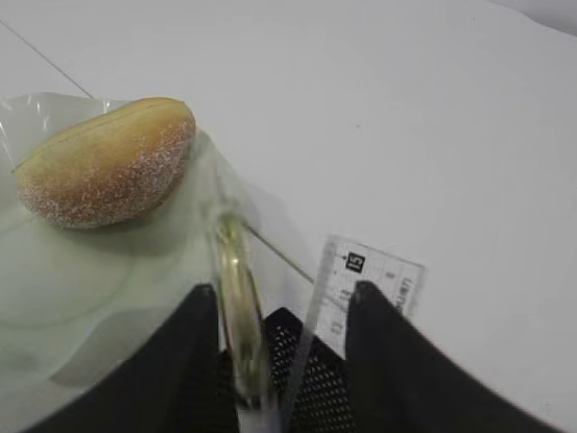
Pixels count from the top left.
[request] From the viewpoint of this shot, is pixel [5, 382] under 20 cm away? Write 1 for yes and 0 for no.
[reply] 0
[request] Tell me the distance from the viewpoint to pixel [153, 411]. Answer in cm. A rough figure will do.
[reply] That's 7 cm.
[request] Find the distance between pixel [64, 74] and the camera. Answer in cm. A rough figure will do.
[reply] Somewhere near 50 cm.
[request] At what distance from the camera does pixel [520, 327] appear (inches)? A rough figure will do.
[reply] Looks like 12 in.
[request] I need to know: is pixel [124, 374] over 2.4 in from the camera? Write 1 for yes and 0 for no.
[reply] 1
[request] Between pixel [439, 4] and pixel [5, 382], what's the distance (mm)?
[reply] 720 mm or so.
